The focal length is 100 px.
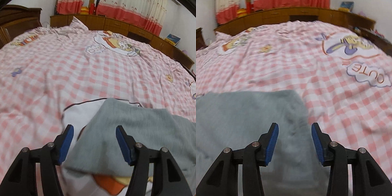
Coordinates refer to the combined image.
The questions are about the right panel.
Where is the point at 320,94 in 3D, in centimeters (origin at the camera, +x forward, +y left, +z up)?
(22.4, -6.1, 0.9)

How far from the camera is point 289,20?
1526mm

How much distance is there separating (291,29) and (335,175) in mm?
652

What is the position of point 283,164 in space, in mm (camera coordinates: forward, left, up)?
(121, 16, -97)

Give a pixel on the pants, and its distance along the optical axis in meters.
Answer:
(237, 118), 0.199 meters

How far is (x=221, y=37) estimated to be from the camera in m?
0.674

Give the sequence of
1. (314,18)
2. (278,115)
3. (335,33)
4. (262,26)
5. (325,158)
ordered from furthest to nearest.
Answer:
1. (314,18)
2. (262,26)
3. (335,33)
4. (278,115)
5. (325,158)

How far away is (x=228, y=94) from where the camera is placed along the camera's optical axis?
243 mm

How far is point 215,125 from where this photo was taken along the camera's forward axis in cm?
19.4

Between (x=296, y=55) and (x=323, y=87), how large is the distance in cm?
19.3

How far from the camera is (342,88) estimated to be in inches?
8.50

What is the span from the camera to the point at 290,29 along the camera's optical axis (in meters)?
0.499

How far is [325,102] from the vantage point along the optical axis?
0.211 m

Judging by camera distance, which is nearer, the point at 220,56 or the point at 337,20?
the point at 220,56

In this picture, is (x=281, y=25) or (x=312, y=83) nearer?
(x=312, y=83)

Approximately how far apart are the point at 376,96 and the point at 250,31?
43.98 inches

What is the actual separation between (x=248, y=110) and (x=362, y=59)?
341mm

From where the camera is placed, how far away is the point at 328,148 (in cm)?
7.1

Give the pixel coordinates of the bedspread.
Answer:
(352, 94)
